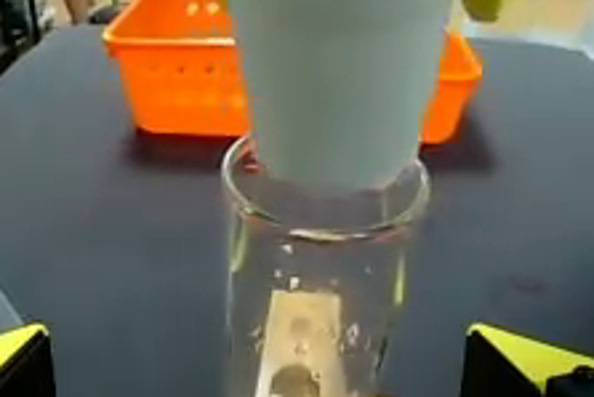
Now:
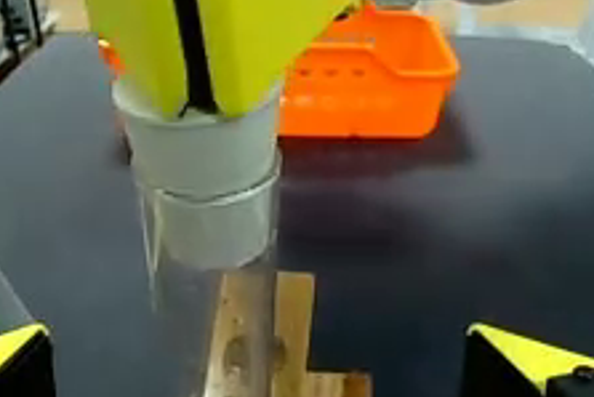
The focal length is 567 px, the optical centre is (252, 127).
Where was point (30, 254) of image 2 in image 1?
[26, 258]
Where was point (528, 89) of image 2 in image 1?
[543, 93]
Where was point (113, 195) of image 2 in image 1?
[114, 197]
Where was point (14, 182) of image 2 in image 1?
[10, 181]
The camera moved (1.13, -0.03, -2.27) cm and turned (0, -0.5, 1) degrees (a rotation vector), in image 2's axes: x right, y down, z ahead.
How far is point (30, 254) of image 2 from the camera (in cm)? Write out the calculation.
In image 1: (26, 258)
Lens distortion: too large to triangulate
Depth by eye ≈ 35.9 cm
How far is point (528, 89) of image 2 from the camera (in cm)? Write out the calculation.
In image 1: (543, 93)
Lens distortion: too large to triangulate
Depth by eye ≈ 54.5 cm
